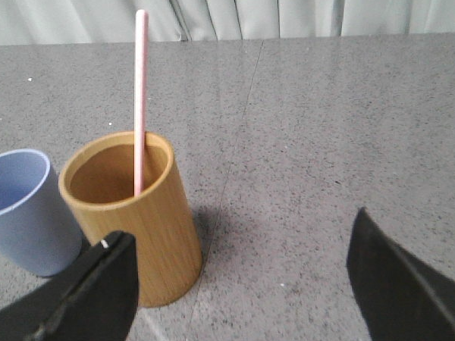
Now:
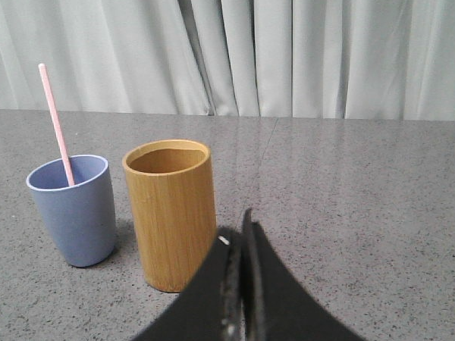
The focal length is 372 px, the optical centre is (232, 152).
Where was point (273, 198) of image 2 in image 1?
[261, 162]
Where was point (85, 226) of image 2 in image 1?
[37, 243]
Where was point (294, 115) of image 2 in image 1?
[282, 35]
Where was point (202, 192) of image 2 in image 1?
[169, 210]
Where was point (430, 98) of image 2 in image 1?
[443, 6]
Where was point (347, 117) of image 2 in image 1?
[344, 33]
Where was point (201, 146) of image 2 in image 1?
[162, 143]
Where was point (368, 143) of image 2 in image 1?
[369, 72]
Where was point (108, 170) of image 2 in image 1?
[50, 175]
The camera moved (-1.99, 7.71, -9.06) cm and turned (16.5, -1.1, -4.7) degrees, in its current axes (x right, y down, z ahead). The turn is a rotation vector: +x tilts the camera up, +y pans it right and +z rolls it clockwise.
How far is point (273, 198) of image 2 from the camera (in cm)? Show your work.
In image 1: (261, 162)
Lens distortion: small
With the camera's turn undone = (261, 162) rotated by (-16.5, 1.1, 4.7) degrees = (264, 276)
Shift in y = 276 − 198 = 78 px
Pixels from centre = 276 − 152 = 124 px
Depth = (focal length × move down − pixels from centre × move ahead) / shift = (372 × 7.71 − 124 × (-9.06)) / 78 = (2868.12 − (-1123.44)) / 78 = 3991.56 / 78 = 51.2 cm
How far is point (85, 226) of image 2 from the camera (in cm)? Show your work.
In image 1: (37, 243)
Lens distortion: small
With the camera's turn undone = (37, 243) rotated by (-16.5, 1.1, 4.7) degrees = (12, 348)
Shift in y = 348 − 226 = 122 px
Pixels from centre = 348 − 152 = 196 px
Depth = (focal length × move down − pixels from centre × move ahead) / shift = (372 × 7.71 − 196 × (-9.06)) / 122 = (2868.12 − (-1775.76)) / 122 = 4643.88 / 122 = 38.1 cm
